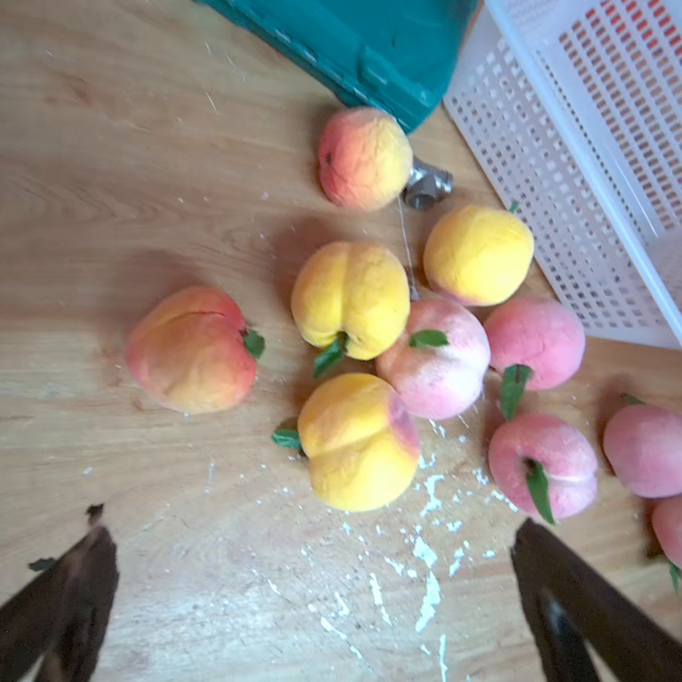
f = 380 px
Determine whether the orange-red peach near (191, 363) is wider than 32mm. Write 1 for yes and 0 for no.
1
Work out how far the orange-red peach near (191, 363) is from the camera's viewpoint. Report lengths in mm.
203
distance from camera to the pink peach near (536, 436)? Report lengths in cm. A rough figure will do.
29
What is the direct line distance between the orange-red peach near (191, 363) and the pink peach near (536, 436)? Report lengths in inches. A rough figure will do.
10
